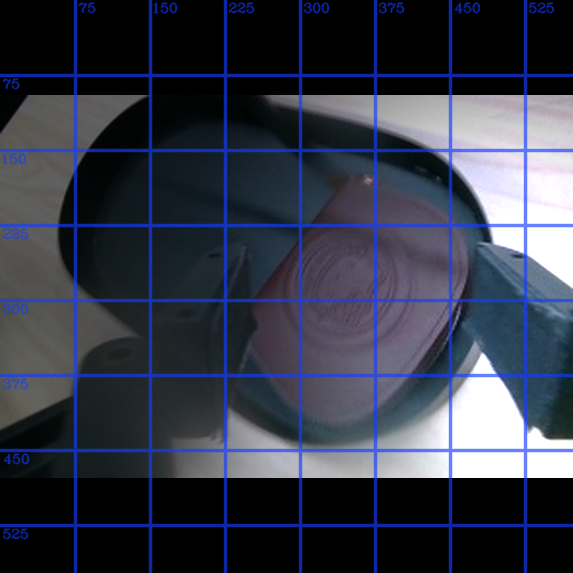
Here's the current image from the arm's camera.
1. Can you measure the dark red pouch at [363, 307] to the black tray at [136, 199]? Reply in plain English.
A straight line from the dark red pouch at [363, 307] to the black tray at [136, 199] would be 212 millimetres long.
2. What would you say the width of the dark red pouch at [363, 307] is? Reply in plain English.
The real width of the dark red pouch at [363, 307] is roughly 107 millimetres.
